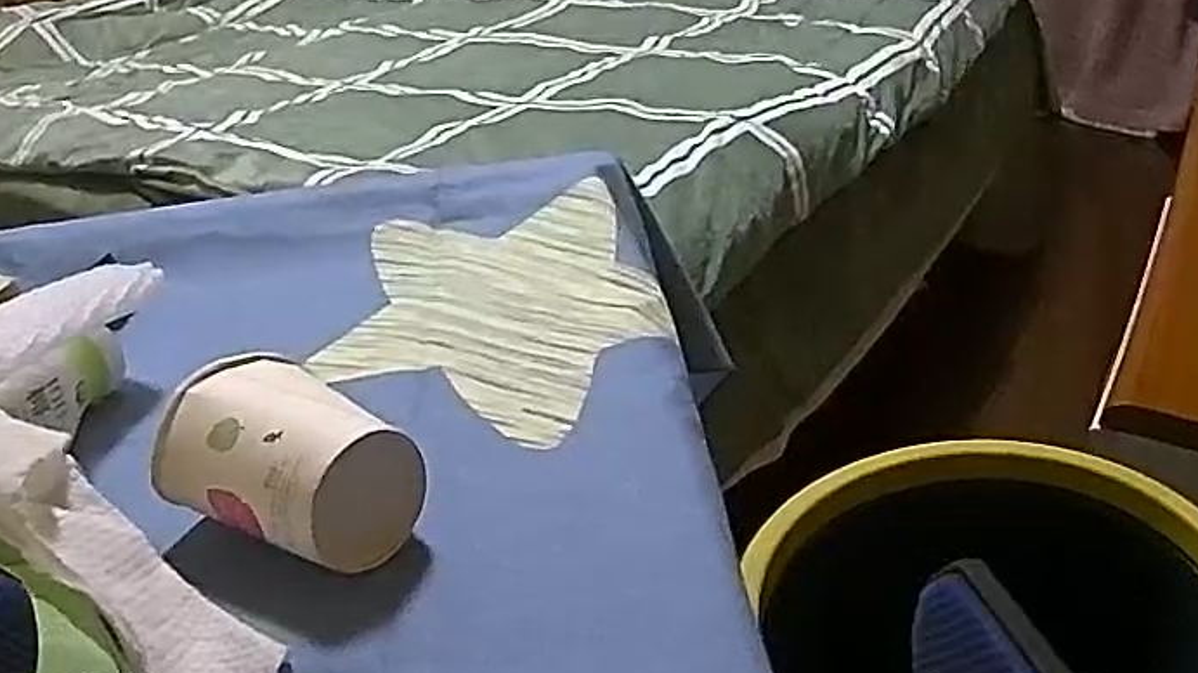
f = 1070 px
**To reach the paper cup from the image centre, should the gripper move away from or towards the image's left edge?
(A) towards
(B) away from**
(A)

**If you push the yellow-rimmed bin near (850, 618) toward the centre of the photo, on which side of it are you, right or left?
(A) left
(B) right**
(B)

